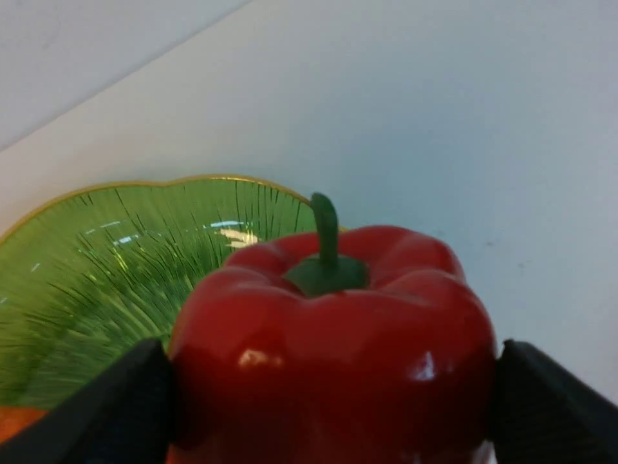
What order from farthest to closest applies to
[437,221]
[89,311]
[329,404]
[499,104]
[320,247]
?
[499,104] → [437,221] → [89,311] → [320,247] → [329,404]

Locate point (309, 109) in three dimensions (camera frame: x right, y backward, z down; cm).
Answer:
(0.0, -38.1, -8.0)

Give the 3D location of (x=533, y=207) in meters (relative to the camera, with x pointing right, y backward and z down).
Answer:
(0.143, -0.367, -0.016)

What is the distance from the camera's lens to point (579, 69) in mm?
436

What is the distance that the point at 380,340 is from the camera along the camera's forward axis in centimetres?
9.4

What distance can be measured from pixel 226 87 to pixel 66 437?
32.4 centimetres

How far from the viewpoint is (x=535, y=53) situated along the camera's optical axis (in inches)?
17.24

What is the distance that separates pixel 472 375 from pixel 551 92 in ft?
1.222

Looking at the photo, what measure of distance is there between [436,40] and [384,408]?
15.18 inches

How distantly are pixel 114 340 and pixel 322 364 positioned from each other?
0.221 metres

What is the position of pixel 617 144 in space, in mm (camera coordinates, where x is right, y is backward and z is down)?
(215, -403, -61)

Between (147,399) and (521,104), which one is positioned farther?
(521,104)

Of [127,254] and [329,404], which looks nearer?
[329,404]

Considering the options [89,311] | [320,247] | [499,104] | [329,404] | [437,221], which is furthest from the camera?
[499,104]

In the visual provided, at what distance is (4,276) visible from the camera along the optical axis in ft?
0.861

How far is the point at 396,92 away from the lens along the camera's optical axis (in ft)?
1.308

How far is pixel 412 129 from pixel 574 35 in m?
0.178

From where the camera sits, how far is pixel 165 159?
34.6 centimetres

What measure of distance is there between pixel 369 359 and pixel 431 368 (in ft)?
0.036

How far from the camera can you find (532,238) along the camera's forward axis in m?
0.355

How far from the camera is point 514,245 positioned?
350mm

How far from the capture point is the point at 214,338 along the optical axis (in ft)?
0.330

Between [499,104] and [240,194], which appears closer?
[240,194]
